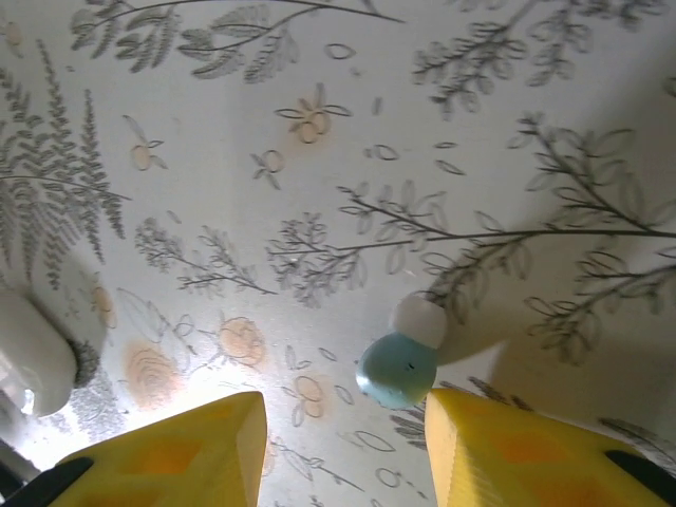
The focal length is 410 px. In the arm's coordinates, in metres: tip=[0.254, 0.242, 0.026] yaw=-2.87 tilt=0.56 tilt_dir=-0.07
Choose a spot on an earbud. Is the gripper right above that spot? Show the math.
Earbud: pixel (397, 367)
Going straight down, the gripper lands at: (355, 400)
Offset right in the image ≈ 0.010 m
Offset up in the image ≈ 0.011 m
Image right, in the arm's axes = (cos(yaw), sin(yaw)) = (cos(-2.87), sin(-2.87)) = (-0.963, -0.268)
Image up, in the arm's axes = (-sin(yaw), cos(yaw)) = (0.268, -0.963)
Move = offset right × image right + offset up × image up = 0.010 × (-0.963, -0.268) + 0.011 × (0.268, -0.963) = (-0.007, -0.013) m
Goal = tip + move = (0.254, 0.242) + (-0.007, -0.013) = (0.247, 0.229) m
Distance to move = √((-0.007)² + (-0.013)²) = 0.015 m
Lined up (within 0.02 m)? 0.015 < 0.02, so yes
